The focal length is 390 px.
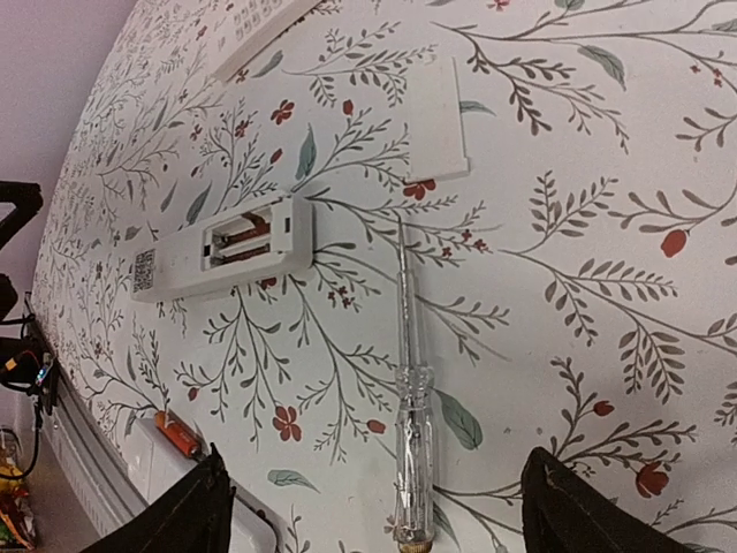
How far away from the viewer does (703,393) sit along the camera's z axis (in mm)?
92

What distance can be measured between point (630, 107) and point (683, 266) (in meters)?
0.062

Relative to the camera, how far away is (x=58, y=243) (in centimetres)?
43.0

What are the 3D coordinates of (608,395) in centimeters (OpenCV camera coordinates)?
(7.8, 4.0, 10.9)

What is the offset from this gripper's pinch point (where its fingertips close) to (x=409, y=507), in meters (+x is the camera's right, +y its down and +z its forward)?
(0.014, 0.039, 0.043)

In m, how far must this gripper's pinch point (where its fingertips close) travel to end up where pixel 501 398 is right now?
0.057

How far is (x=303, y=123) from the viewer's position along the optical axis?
0.656 feet

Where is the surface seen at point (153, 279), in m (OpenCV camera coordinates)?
(-0.132, 0.003, 0.216)

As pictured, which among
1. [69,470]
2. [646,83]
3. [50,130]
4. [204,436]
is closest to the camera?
[646,83]

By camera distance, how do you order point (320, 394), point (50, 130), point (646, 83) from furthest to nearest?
point (50, 130)
point (320, 394)
point (646, 83)

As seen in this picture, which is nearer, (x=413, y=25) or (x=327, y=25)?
(x=413, y=25)

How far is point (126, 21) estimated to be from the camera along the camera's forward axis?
54.5 cm

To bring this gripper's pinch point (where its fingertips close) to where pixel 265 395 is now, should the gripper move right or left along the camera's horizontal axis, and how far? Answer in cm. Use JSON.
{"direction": "left", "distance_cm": 5.3}

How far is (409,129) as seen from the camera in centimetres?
16.5

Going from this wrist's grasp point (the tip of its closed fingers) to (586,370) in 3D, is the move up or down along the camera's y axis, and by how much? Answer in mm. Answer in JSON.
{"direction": "up", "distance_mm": 21}

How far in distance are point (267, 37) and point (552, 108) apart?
0.639ft

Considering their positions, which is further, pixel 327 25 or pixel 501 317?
pixel 327 25

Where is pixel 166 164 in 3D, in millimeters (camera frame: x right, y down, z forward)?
(-162, -87, 275)

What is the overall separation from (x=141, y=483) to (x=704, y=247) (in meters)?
0.322

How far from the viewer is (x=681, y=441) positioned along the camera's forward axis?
9.2 cm

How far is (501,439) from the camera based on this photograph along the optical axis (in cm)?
12.5

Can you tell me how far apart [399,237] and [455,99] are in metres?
0.065

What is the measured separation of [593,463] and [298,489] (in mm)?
128

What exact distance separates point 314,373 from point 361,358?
0.025 metres

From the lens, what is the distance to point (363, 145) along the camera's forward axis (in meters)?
0.176

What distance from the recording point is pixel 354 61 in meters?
0.190

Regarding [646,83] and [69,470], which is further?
[69,470]
